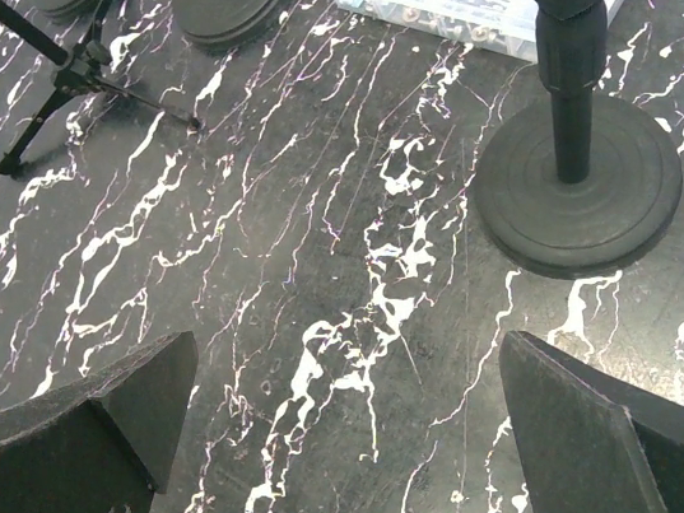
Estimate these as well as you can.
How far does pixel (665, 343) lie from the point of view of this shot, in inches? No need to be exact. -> About 11 in.
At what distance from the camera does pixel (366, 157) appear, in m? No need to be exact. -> 0.37 m from the camera.
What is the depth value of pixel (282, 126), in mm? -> Depth: 410 mm.
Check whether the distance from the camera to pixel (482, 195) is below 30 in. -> yes
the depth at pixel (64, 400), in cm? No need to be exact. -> Estimated at 9 cm.
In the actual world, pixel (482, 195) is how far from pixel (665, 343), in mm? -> Around 124 mm, point to point.
